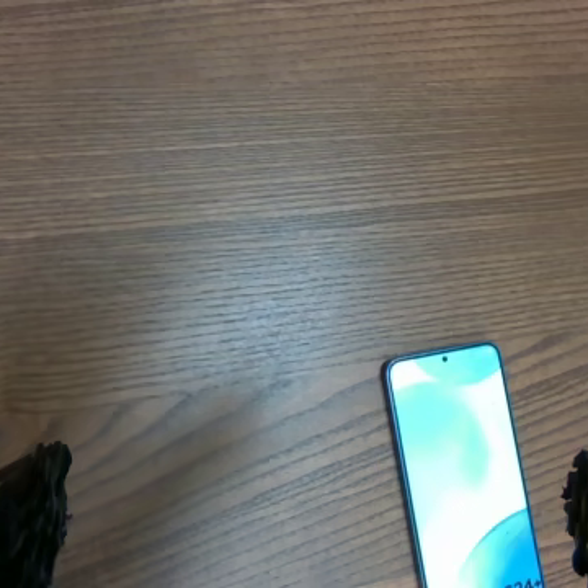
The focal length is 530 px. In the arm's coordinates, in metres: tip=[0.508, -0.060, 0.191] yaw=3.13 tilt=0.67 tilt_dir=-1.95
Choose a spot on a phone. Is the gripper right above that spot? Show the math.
Phone: pixel (476, 546)
Where the gripper would land: (217, 414)
Offset right in the picture ≈ 0.149 m
Offset up in the picture ≈ -0.075 m
Picture right, in the arm's axes = (cos(yaw), sin(yaw)) = (cos(3.13), sin(3.13)) = (-1.000, 0.012)
Picture up, in the arm's axes = (-sin(yaw), cos(yaw)) = (-0.012, -1.000)
Move = offset right × picture right + offset up × picture up = 0.149 × (-1.000, 0.012) + (-0.075) × (-0.012, -1.000) = (-0.148, 0.077) m
Target = tip + move = (0.508, -0.060) + (-0.148, 0.077) = (0.360, 0.017) m
Length of the move = √((-0.148)² + 0.077²) = 0.167 m
Lined up (within 0.02 m)? 0.167 ≥ 0.02, so no
